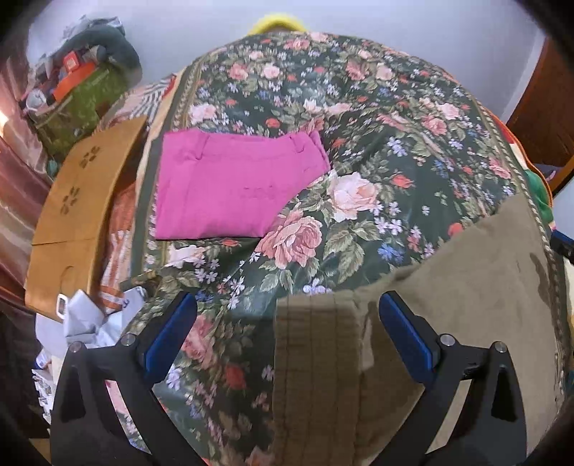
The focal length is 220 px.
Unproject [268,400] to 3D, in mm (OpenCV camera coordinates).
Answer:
(-15, 131, 132)

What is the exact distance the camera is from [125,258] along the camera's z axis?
0.999ft

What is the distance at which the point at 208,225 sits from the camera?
25.9 centimetres

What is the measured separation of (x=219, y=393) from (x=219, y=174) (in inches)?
10.11

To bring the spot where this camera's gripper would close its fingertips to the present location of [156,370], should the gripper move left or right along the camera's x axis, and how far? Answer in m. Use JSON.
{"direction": "left", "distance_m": 0.048}

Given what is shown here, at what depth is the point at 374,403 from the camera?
87 mm

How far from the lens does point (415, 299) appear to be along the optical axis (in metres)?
0.127

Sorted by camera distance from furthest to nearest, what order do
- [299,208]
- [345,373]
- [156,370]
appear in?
[299,208] → [345,373] → [156,370]

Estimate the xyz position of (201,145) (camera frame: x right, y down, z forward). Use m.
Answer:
(-0.128, -0.126, 0.290)

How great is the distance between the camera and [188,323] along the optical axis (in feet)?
0.301

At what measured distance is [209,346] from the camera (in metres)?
0.162

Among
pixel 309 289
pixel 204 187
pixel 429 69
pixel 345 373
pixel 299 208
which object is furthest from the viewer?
pixel 429 69

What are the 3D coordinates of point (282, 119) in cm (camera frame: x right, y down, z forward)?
(-1.0, -20.9, 37.6)

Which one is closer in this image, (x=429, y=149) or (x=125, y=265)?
(x=429, y=149)

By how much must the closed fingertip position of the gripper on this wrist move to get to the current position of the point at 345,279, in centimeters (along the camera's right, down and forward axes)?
(4.8, 0.6, 4.5)

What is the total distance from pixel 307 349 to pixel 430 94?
1.748ft

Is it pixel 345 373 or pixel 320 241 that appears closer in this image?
pixel 345 373

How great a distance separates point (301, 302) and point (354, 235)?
3.46 inches

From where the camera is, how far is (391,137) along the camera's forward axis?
22.6 cm

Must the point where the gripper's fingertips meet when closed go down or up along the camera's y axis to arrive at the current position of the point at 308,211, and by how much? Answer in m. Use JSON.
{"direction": "up", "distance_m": 0.053}

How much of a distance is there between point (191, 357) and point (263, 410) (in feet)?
0.343

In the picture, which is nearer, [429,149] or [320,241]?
[320,241]

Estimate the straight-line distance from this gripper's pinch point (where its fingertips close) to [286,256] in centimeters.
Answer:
6.0

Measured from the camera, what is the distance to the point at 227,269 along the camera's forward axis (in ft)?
0.841

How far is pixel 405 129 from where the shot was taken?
0.234 metres

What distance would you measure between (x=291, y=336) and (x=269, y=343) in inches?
2.03

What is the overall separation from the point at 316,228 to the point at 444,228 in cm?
14.1
